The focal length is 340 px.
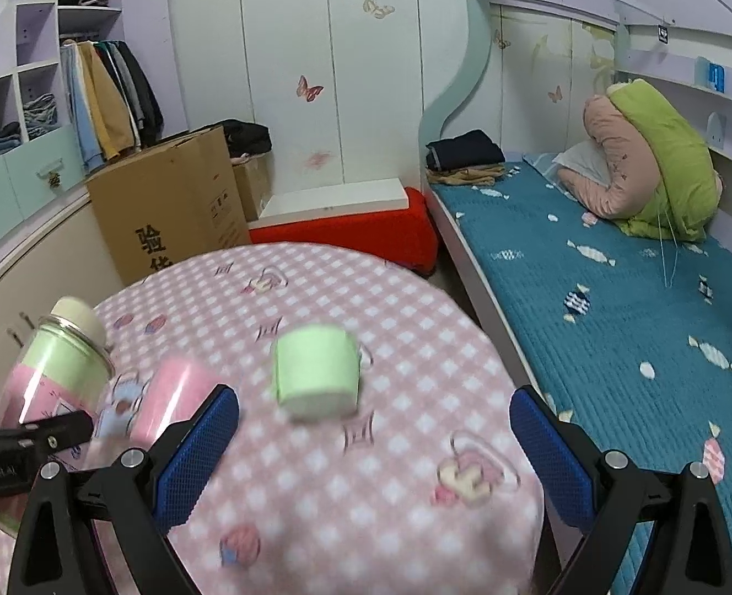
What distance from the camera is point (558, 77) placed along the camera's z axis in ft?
4.059

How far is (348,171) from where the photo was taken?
1558 millimetres

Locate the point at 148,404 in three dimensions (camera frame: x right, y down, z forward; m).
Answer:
(-0.144, 0.071, 0.184)

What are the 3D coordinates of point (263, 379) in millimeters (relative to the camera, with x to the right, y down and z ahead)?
(-83, 66, 264)

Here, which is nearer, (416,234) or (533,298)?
(533,298)

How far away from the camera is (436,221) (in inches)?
54.07

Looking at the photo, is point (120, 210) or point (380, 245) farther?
point (380, 245)

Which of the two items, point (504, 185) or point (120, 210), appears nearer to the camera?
point (120, 210)

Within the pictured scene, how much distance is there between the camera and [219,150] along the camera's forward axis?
102.8 cm

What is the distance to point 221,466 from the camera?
200 millimetres

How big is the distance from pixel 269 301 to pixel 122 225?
935mm

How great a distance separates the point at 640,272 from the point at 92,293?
1.730 m

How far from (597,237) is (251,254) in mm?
1050

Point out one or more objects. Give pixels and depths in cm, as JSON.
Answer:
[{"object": "bed", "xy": [647, 321], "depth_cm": 60.7}, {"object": "green cup", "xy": [317, 370], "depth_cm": 20.2}]

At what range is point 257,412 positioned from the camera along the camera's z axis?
0.238 m

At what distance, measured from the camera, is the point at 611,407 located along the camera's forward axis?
18.36 inches

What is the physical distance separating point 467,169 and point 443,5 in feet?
2.645

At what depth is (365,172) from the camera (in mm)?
1566
